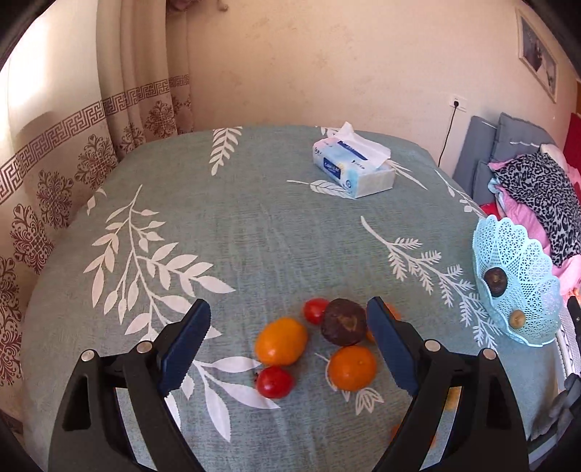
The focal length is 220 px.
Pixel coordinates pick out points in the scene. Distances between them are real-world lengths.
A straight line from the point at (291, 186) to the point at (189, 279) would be 8 in long.
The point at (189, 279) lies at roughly 9 in from the camera.
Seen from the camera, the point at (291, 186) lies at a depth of 14 in.
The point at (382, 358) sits 7 in from the camera.
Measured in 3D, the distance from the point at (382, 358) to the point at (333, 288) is 4 in.
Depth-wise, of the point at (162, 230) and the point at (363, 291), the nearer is the point at (363, 291).
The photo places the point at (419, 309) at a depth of 8 in.
